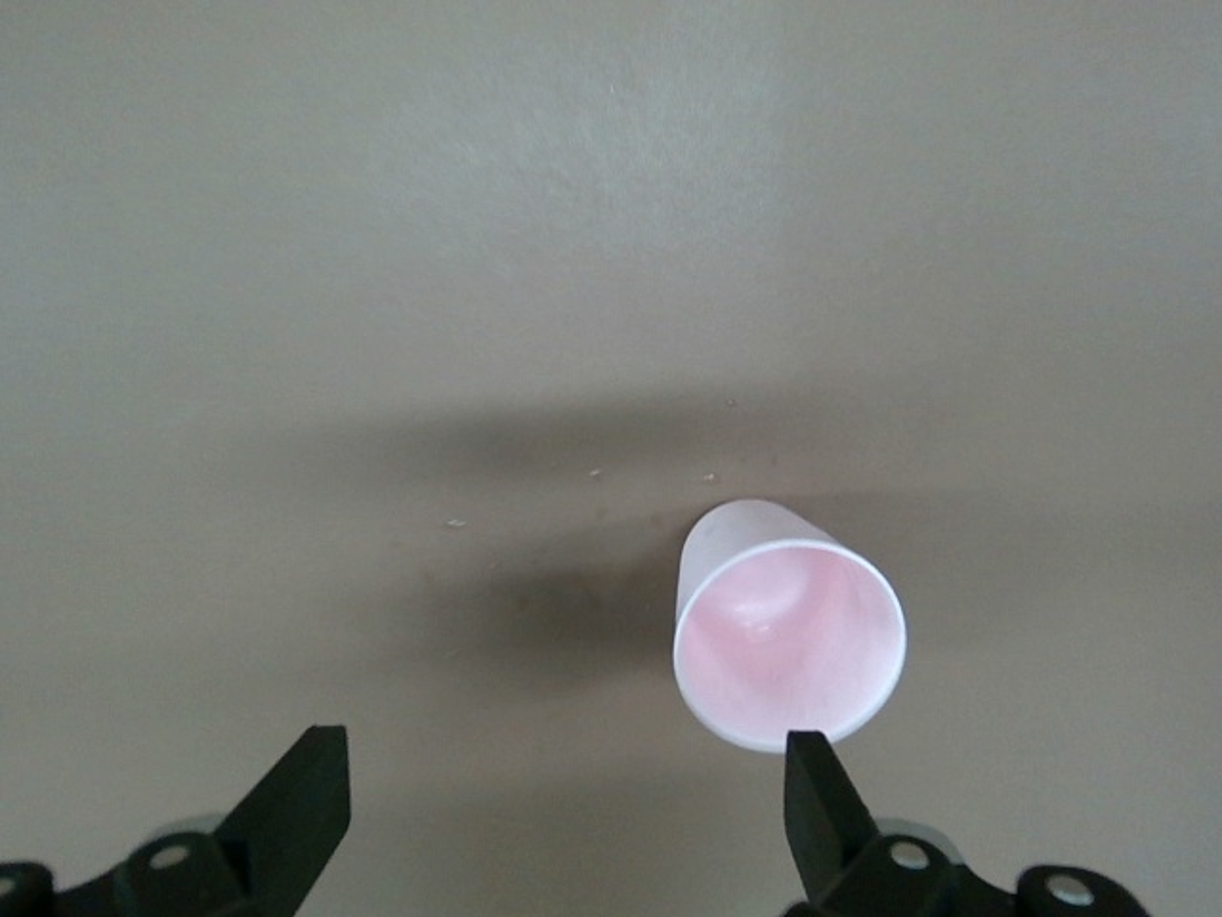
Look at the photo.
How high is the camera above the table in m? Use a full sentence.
The lens's height over the table is 0.300 meters.
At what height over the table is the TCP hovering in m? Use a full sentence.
The tool tip's height over the table is 0.155 meters.
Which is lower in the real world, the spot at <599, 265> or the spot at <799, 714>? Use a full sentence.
The one that's lower is the spot at <599, 265>.
